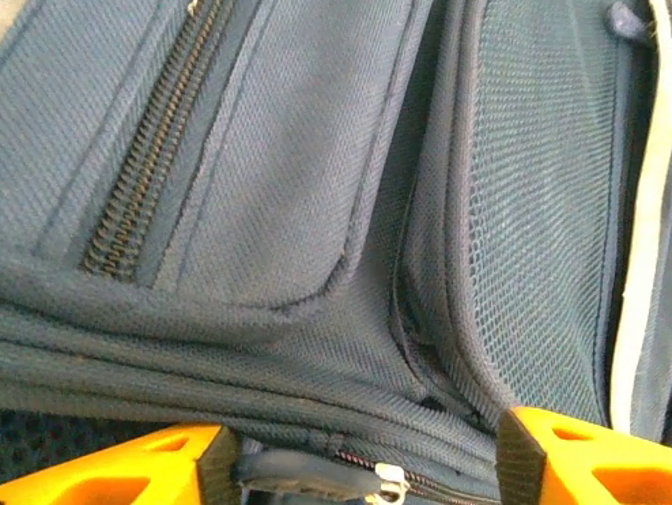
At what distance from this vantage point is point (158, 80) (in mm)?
85

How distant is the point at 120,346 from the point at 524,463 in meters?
0.06

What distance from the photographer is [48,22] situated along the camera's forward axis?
7.9 cm

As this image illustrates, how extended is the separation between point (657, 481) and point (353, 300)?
55mm

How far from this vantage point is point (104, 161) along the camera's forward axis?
0.256 ft

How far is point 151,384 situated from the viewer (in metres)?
0.08

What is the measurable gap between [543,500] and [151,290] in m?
0.06

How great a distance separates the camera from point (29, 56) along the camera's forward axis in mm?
77

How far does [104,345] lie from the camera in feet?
0.25

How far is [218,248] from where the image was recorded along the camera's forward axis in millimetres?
86

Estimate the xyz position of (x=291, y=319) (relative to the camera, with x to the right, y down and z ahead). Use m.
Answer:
(-0.007, 0.011, 0.087)

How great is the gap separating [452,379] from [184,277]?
58mm

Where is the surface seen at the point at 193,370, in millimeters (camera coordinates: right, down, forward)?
(-21, 18, 81)

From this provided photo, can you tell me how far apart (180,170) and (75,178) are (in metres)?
0.02

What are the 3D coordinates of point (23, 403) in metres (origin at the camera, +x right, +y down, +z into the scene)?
(-0.042, 0.020, 0.073)

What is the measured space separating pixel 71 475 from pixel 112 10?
68 mm

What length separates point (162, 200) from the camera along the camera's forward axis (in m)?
0.08

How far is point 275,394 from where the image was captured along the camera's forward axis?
0.09 meters
